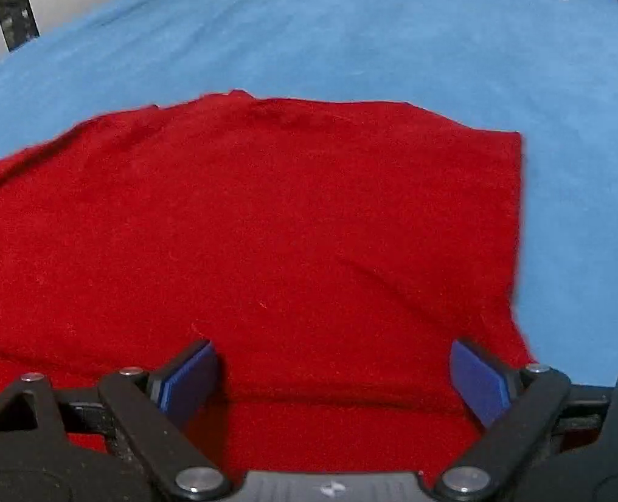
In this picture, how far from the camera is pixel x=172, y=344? 14.6 centimeters
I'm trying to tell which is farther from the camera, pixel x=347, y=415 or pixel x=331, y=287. pixel x=331, y=287
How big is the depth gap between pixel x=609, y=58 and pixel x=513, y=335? 14.7 centimeters
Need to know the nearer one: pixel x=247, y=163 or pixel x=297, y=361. pixel x=297, y=361
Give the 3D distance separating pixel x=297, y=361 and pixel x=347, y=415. 2.4 centimeters
